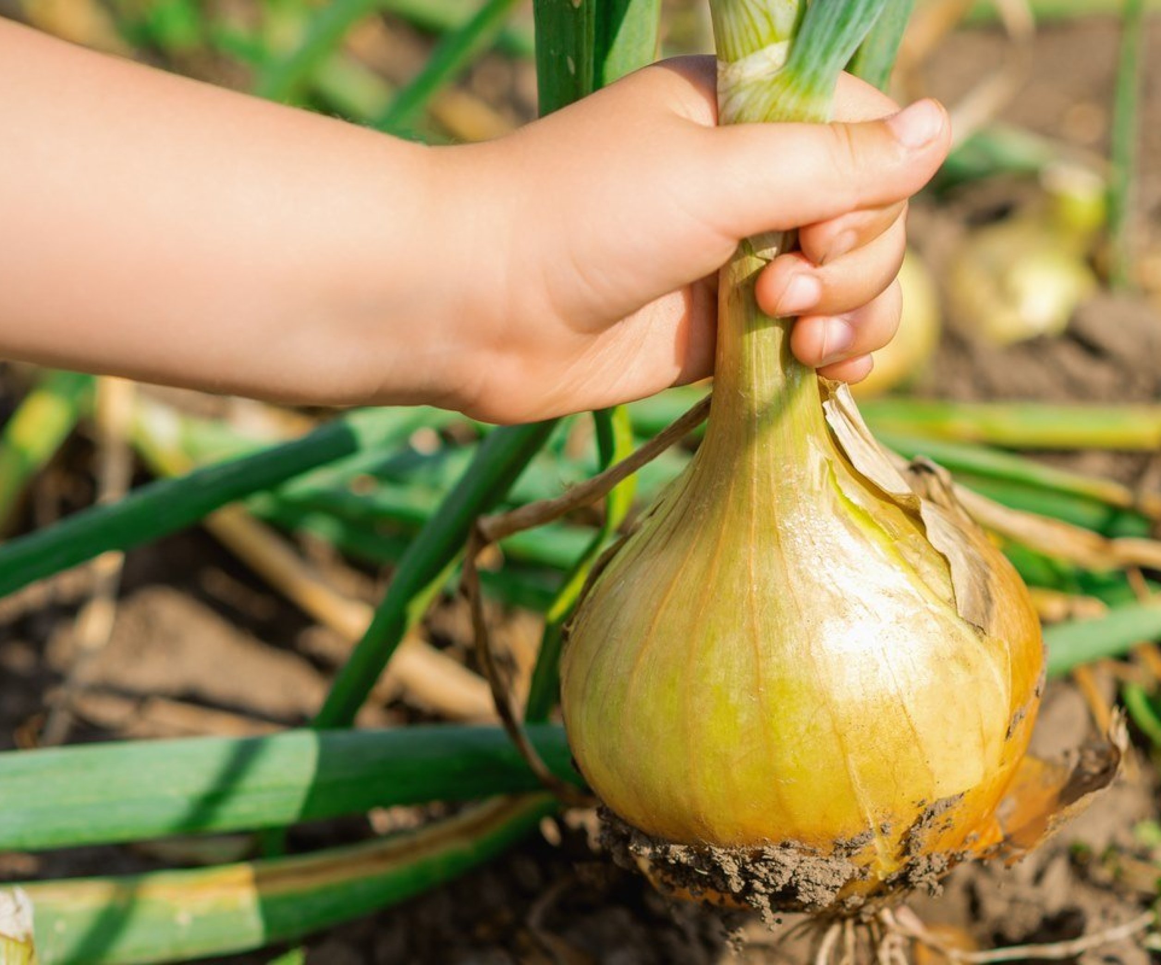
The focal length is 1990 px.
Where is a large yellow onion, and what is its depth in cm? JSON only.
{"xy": [799, 653], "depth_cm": 34.2}
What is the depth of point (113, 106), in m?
0.318
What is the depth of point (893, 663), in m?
0.344
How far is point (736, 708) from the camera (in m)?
0.344
